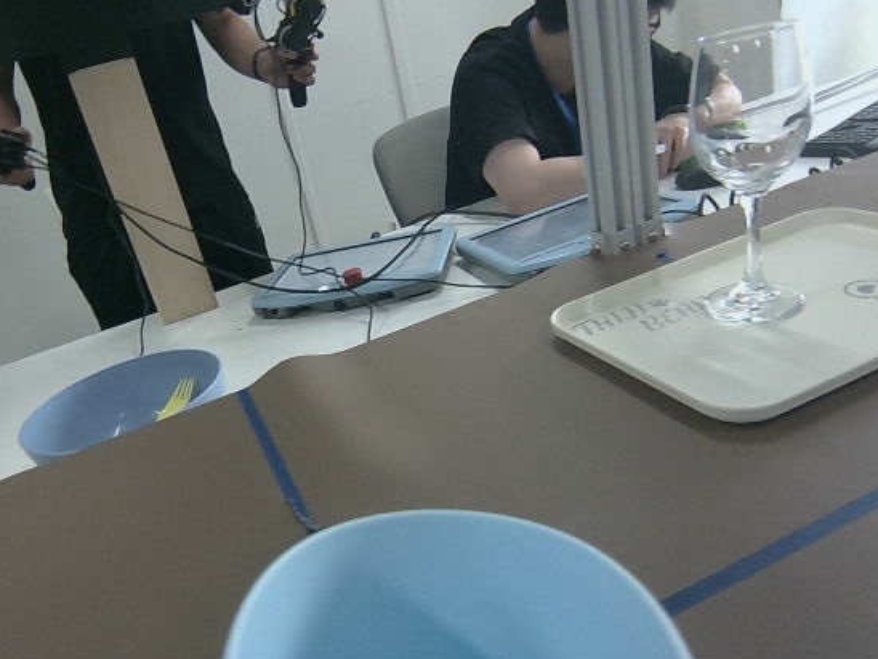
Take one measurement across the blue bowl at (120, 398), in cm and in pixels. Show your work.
True span ≈ 19.5 cm
Opposite edges: (20, 439), (218, 360)
Apparent span = √((218 − 20)² + (439 − 360)²) = 213 px
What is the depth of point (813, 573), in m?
0.329
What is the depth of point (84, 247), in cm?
150.2
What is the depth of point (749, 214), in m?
0.529
